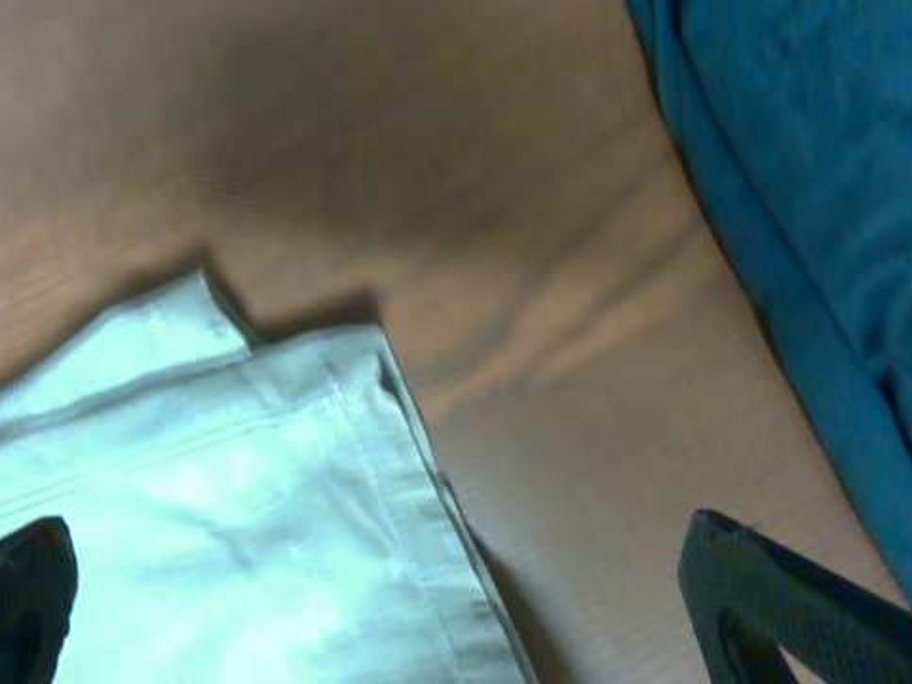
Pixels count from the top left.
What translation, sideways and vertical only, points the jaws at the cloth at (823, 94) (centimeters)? Jog 14.8 cm to the right and 6.1 cm up.
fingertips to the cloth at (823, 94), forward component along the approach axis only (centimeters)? 14.7 cm in the pointing direction.
